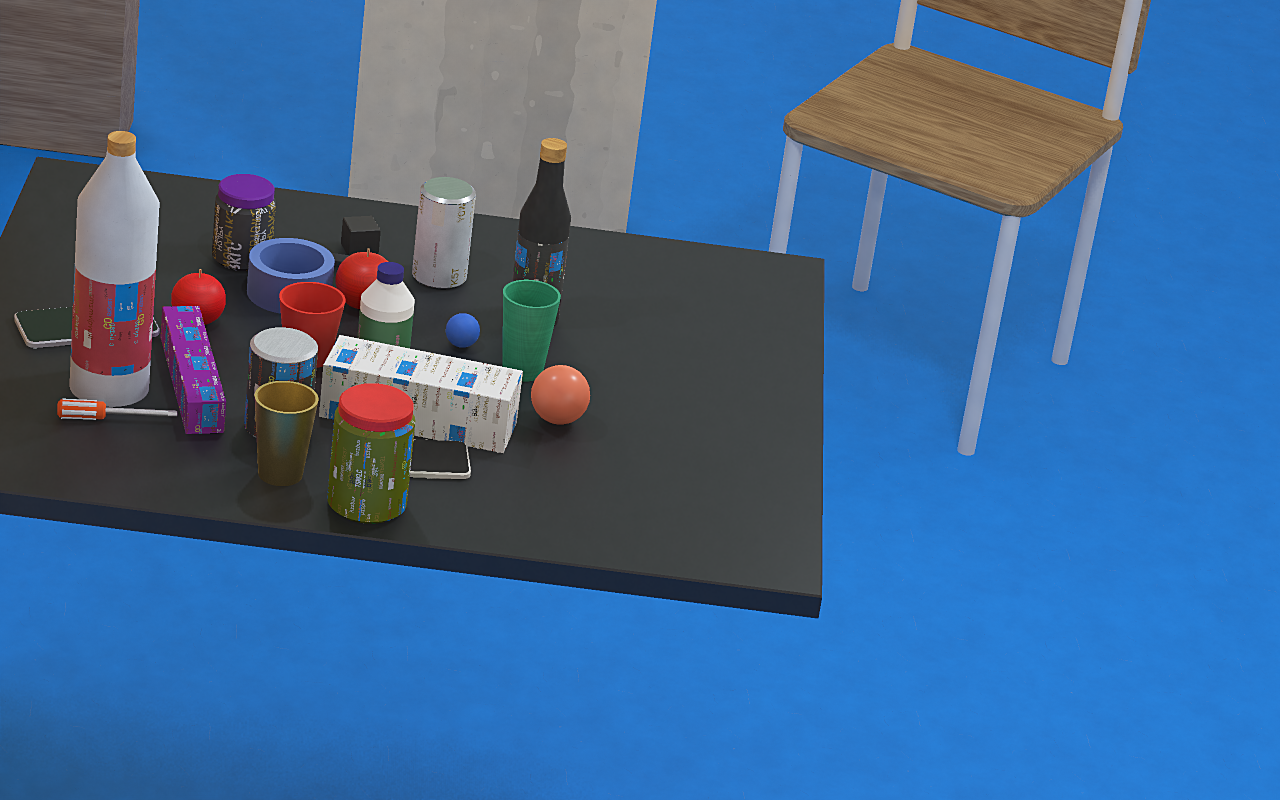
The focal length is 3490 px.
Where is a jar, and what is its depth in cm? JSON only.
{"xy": [242, 218], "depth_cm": 412.1}
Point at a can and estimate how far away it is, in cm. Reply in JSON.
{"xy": [443, 233], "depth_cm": 413.9}
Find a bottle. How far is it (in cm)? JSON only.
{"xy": [387, 308], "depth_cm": 393.3}
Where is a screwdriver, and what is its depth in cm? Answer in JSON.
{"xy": [100, 410], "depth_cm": 382.3}
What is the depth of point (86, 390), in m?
3.857
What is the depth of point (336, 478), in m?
3.704
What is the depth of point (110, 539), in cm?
509.1
